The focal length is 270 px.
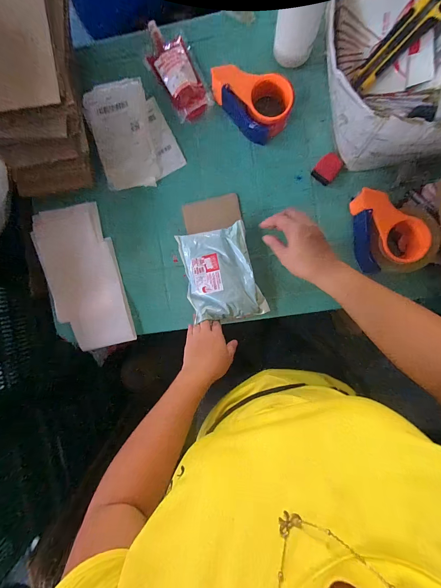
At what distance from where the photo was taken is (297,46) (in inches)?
19.57

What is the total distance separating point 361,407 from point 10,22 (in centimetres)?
81.2

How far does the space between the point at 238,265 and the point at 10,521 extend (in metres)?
0.779

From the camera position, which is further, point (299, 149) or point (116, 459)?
point (299, 149)

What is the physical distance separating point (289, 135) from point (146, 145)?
289mm

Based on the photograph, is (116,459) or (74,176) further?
(74,176)

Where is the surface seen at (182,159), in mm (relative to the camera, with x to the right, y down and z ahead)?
(-78, -279, 552)

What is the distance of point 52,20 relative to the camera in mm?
437

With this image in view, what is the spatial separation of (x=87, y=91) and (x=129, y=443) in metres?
0.653

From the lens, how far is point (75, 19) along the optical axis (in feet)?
2.482

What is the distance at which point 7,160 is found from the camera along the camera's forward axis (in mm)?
497

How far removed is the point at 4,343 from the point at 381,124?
0.875 meters

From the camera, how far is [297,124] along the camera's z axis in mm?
523

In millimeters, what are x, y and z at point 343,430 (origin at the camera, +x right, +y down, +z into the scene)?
(98, 108, 211)

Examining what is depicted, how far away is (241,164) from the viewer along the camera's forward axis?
1.777 feet

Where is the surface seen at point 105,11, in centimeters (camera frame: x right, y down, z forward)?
(-33.6, -82.1, 77.3)

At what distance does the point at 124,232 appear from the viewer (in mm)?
566

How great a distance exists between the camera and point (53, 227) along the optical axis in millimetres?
566

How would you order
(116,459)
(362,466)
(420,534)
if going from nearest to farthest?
(420,534), (362,466), (116,459)

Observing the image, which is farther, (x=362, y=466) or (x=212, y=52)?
(x=212, y=52)

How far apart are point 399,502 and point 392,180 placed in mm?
529

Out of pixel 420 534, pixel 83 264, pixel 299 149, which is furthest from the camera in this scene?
pixel 83 264

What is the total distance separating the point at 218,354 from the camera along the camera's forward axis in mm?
448
